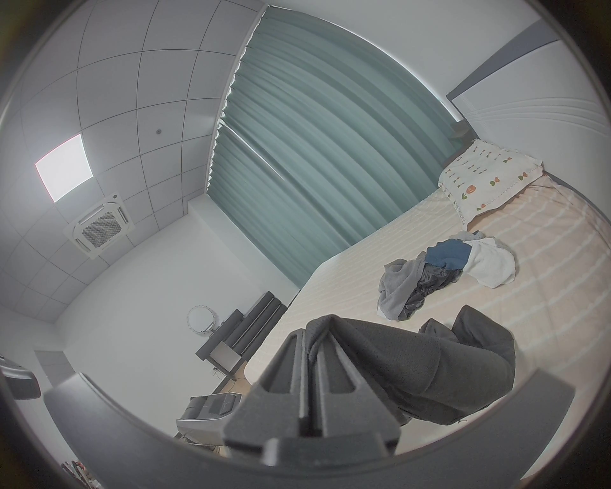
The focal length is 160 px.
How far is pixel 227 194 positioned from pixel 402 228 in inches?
112.51

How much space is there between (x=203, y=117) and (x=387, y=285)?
276.1cm

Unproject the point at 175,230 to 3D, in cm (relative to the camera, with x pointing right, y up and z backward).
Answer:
(-264.4, 30.1, -282.7)

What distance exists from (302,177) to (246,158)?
941 mm

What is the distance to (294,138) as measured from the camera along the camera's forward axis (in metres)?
1.62

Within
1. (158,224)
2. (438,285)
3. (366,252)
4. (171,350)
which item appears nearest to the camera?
(438,285)

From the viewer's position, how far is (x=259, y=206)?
2.53m

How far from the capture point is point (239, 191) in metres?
2.57

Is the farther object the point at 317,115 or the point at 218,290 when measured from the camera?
the point at 218,290

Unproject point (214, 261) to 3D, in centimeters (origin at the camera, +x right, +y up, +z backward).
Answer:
(-178.9, -32.3, -298.7)

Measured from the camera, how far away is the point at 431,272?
46.0 centimetres

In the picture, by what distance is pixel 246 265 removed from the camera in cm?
298.6

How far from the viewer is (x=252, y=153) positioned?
6.585 feet

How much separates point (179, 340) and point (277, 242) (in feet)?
8.00

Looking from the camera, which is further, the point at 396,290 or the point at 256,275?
the point at 256,275

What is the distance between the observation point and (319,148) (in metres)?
1.56

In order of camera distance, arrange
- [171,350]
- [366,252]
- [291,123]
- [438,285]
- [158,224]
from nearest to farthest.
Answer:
1. [438,285]
2. [366,252]
3. [291,123]
4. [171,350]
5. [158,224]

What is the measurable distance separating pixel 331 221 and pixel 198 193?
2.77 metres

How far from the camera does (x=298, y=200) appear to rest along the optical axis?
6.843 feet

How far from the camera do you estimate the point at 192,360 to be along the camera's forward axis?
2.08 m

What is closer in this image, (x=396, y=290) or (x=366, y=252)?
(x=396, y=290)

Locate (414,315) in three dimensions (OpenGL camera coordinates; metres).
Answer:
(0.373, -0.242, -0.474)

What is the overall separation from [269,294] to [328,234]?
1687 millimetres
